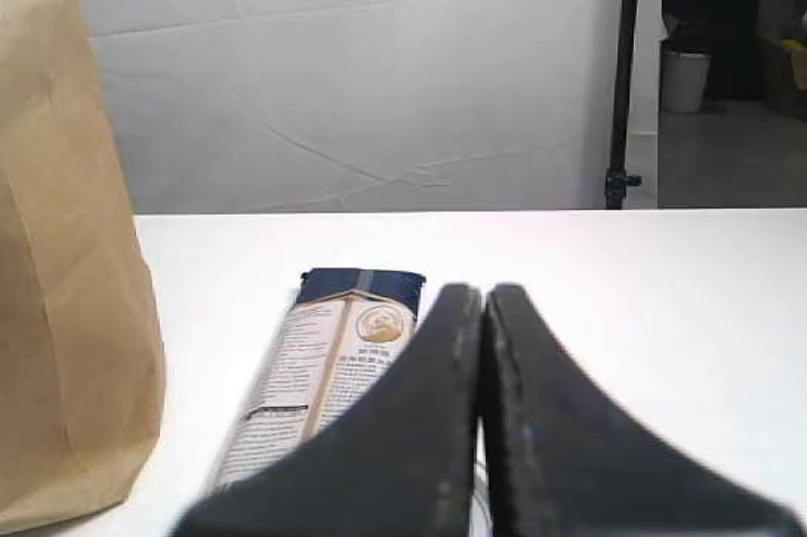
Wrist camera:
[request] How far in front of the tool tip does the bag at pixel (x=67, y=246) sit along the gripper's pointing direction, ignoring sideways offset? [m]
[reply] 0.200
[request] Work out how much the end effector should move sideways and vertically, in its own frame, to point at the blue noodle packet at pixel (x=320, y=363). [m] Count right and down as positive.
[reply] -0.097, 0.212
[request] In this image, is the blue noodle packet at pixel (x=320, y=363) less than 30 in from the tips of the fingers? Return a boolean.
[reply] true
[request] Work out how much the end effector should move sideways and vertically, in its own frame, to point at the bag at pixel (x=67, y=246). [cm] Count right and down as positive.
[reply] -18.2, 7.5
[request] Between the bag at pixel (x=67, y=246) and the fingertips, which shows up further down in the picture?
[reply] the fingertips
